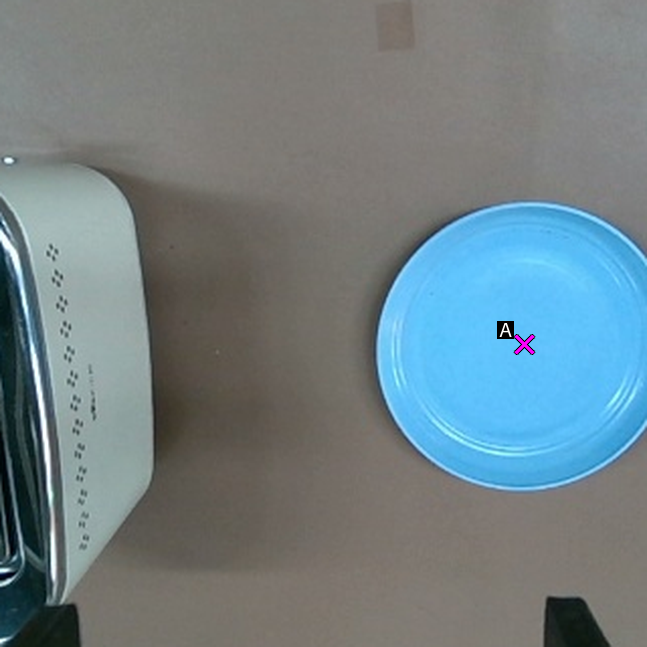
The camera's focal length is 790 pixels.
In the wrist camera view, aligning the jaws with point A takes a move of 11.7 centimeters to the right and 1.4 centimeters up.
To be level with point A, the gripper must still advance 37.9 centimeters.
